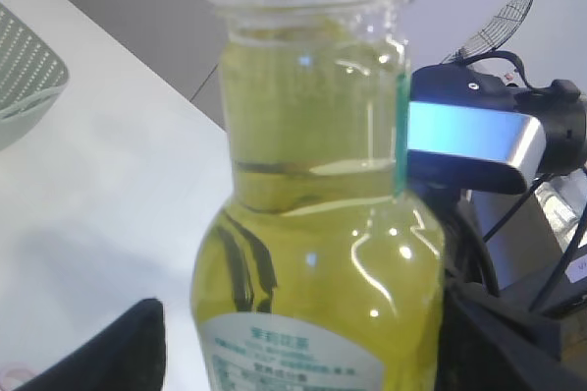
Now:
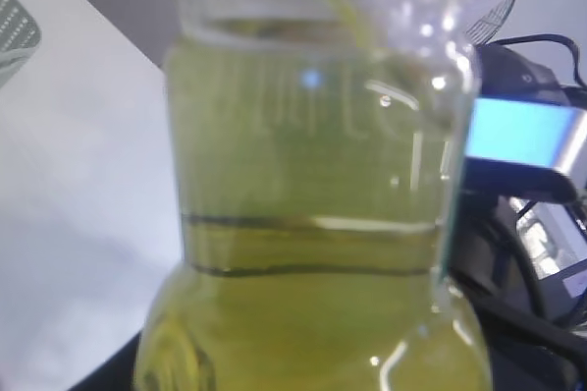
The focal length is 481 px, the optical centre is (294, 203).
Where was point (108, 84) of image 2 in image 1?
[133, 113]
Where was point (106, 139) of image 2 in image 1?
[132, 161]
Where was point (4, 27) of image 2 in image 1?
[37, 69]
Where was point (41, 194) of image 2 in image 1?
[75, 213]
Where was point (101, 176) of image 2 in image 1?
[128, 195]
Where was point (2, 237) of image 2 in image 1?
[42, 252]
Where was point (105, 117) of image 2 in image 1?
[130, 142]
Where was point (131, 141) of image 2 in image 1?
[154, 163]
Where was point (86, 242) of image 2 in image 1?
[116, 254]
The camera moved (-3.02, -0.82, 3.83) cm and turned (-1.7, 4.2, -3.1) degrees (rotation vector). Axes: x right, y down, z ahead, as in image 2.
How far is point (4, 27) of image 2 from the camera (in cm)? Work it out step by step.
In image 1: (37, 69)
Lens distortion: small
Without the rotation = (37, 69) rotated by (1.7, -4.2, 3.1) degrees = (-4, 32)
Parallax in x = -4 - 4 = -8 px, too small to triangulate
Depth ≈ 41.4 cm
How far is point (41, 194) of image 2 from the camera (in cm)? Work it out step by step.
In image 1: (75, 213)
Lens distortion: small
Without the rotation = (75, 213) rotated by (1.7, -4.2, 3.1) degrees = (31, 186)
Parallax in x = 31 - 41 = -10 px
Pixels from centre = 31 - 294 = -263 px
Depth = (focal length × move right - pixels from centre × move ahead) / parallax = (481 × (-3.02) - (-263) × 3.83) / (-10) = (-1452.62 - (-1007.29)) / (-10) = -445.33 / (-10) = 44.5 cm
